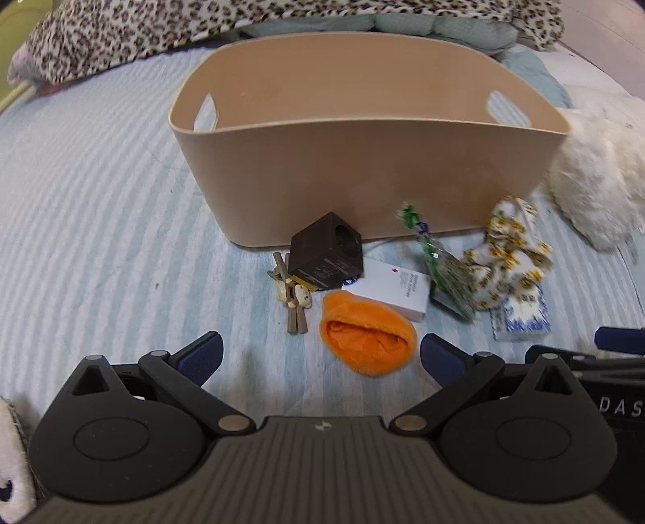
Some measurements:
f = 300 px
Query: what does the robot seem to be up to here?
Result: it looks like it's tidying small items on a bed, probably by putting them into the big bin.
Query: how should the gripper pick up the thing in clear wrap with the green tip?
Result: pinch it gently around the middle so the clear wrap doesn't get crushed.
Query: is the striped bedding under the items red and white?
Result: no, the striped bedding is light blue and white.
Query: How far do you reckon the orange plush pouch at (365, 338) is from the white box at (397, 290) (mm)? Digits only.
Result: 40
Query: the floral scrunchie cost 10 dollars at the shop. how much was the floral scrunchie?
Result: 10 dollars
